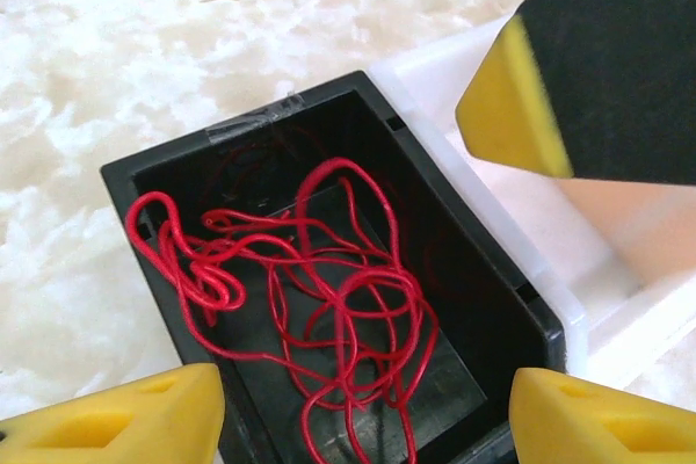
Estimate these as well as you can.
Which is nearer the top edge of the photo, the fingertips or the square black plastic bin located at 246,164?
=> the square black plastic bin located at 246,164
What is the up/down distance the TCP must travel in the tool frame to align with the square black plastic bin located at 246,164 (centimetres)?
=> 0.6 centimeters up
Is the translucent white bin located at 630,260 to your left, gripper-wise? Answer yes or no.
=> no
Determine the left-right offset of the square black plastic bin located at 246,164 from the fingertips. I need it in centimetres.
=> 5.4 centimeters to the left
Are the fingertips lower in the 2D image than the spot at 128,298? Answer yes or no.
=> yes
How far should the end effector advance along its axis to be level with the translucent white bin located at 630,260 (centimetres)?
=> about 16.0 centimeters
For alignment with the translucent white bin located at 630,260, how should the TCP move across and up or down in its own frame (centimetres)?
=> 15.4 centimeters to the right / 6.3 centimeters down
